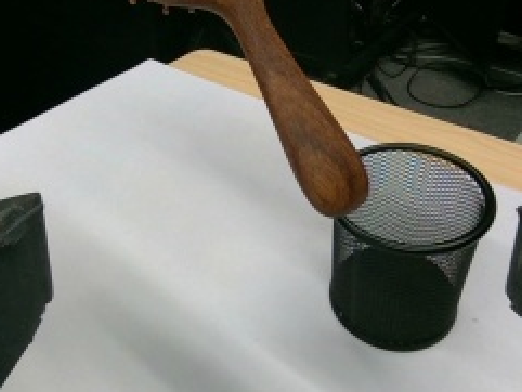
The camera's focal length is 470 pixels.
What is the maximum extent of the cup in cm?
Probably 12.7 centimeters.
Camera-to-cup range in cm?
That's 24.7 centimeters.
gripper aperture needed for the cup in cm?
Somewhere near 7.9 centimeters.
